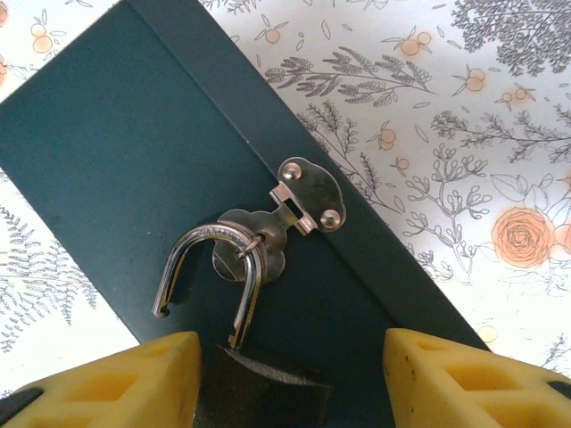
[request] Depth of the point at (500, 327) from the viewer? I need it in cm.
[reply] 22.0 centimeters.
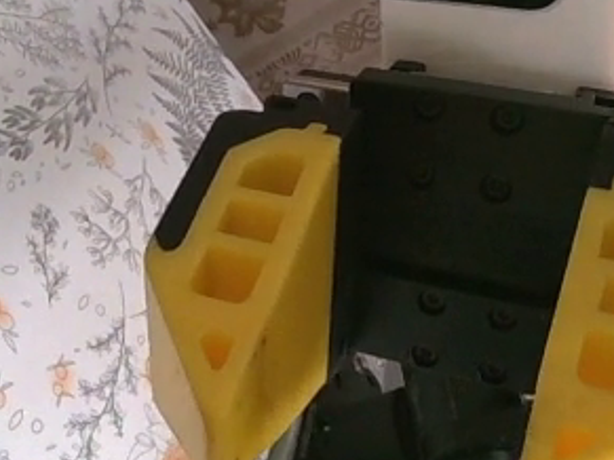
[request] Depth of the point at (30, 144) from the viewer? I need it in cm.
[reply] 43.4 centimeters.
